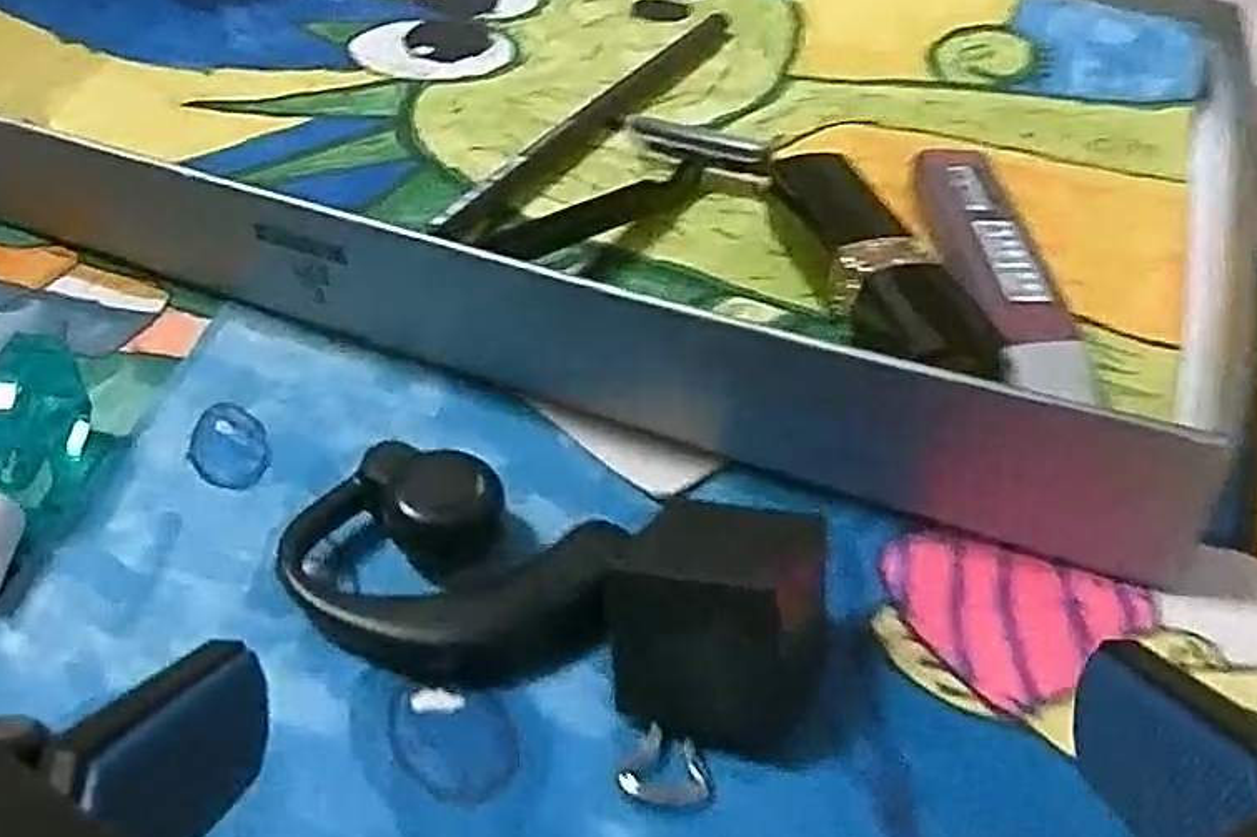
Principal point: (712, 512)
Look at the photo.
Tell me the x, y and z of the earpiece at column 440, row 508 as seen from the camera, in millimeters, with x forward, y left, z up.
(210, 40, -23)
